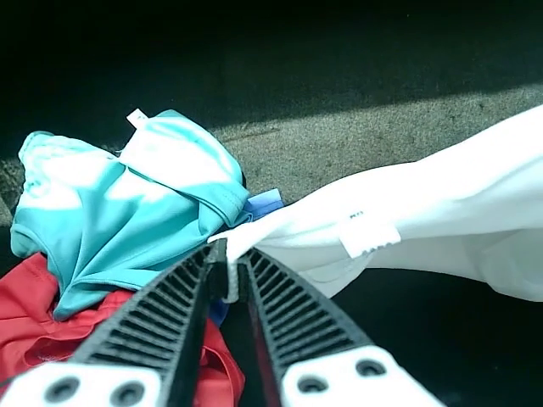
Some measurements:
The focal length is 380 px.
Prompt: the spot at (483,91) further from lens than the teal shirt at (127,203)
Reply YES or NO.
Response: YES

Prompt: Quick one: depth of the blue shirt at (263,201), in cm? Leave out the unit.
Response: 33.3

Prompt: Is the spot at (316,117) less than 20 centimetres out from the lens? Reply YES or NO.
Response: NO

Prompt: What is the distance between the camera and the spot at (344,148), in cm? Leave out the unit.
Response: 35.2

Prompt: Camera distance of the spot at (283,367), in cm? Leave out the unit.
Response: 8.1

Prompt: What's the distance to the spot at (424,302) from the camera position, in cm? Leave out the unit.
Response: 32.0

